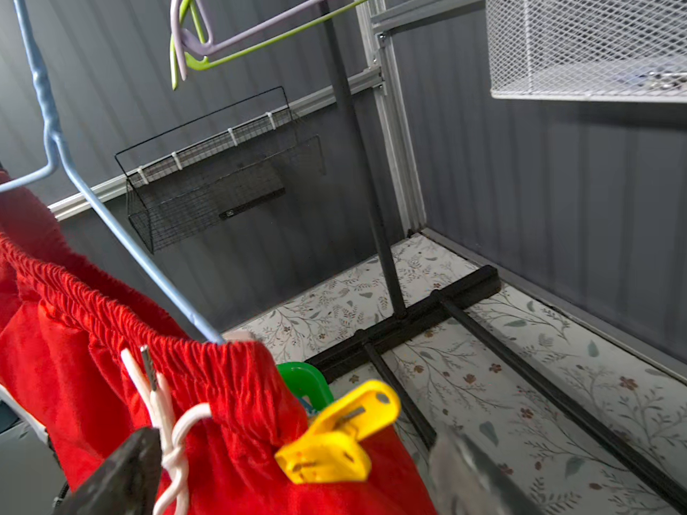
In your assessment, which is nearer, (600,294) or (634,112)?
(634,112)

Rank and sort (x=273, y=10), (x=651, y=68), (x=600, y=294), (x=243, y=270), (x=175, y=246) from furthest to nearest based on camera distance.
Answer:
(x=243, y=270) → (x=175, y=246) → (x=273, y=10) → (x=600, y=294) → (x=651, y=68)

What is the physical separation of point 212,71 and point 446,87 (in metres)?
0.453

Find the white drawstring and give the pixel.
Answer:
(169, 439)

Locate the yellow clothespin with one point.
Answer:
[336,439]

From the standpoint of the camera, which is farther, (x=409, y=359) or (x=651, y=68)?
(x=409, y=359)

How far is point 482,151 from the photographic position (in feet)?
2.222

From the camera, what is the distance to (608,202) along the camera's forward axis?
0.514 m

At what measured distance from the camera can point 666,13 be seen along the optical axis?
1.003 ft

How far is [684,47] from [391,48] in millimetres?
567

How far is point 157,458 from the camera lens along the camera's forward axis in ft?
0.284

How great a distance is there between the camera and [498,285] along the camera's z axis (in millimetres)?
679

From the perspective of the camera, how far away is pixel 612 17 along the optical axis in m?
0.327

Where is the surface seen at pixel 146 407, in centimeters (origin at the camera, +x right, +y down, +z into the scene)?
(-10.1, 7.1, 17.5)

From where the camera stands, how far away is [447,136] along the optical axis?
2.456ft

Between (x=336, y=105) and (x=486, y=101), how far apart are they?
324 mm

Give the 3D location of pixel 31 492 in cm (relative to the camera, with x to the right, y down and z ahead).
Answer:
(-55.6, 39.0, 59.0)

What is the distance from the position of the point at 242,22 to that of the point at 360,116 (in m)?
0.311

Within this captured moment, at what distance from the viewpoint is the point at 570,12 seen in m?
0.339
